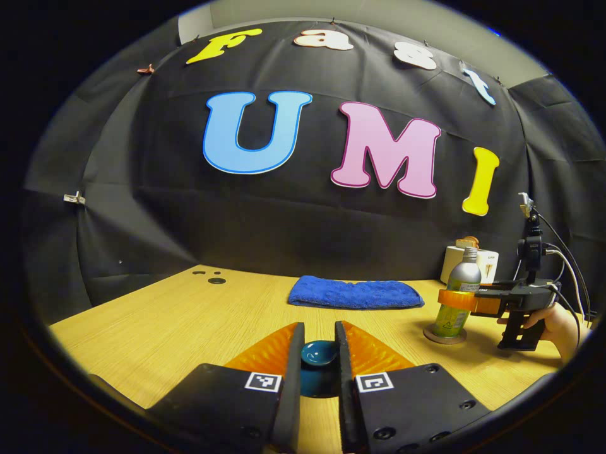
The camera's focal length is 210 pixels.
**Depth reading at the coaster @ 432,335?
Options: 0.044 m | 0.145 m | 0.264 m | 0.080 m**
0.264 m

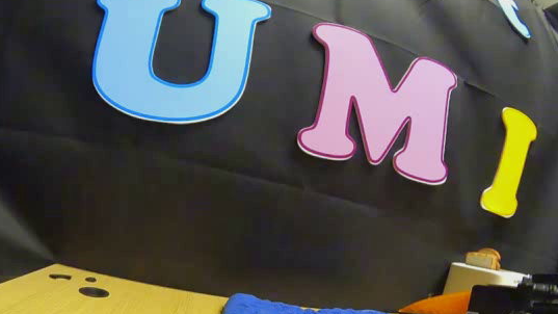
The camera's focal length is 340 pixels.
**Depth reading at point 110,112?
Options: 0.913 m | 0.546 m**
0.546 m

